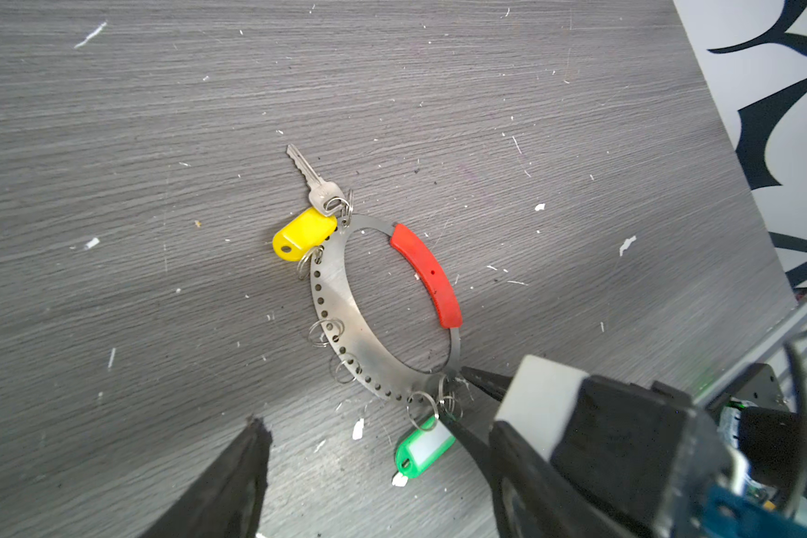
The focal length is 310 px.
Should the TCP slide left or right to align with the yellow tag at (304, 233)? -> It's left for the yellow tag at (304, 233).
Should the TCP slide left or right to align with the green tag at (421, 448)? -> It's right for the green tag at (421, 448).
Should the TCP slide left or right to align with the curved red plastic sleeve at (405, 241)? -> It's right for the curved red plastic sleeve at (405, 241).
Should the TCP slide left or right to align with the silver key at (325, 191)? -> It's left for the silver key at (325, 191).
Does the TCP fall short of the curved red plastic sleeve at (405, 241) after 20 cm along its heading? Return a boolean. -> False
